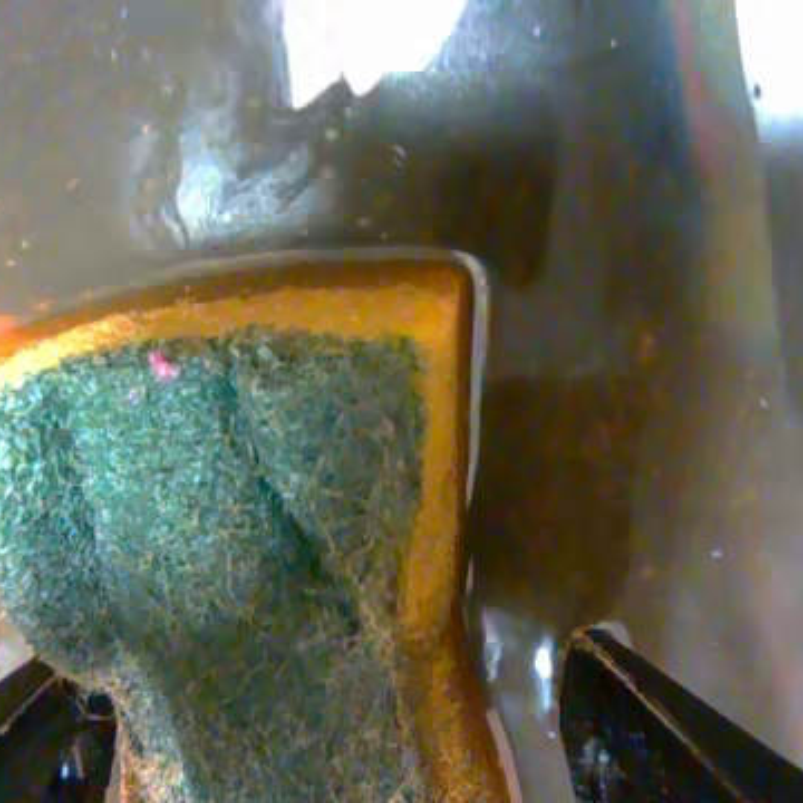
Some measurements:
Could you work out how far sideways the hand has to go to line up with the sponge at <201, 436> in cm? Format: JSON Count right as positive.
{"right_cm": -1.3}
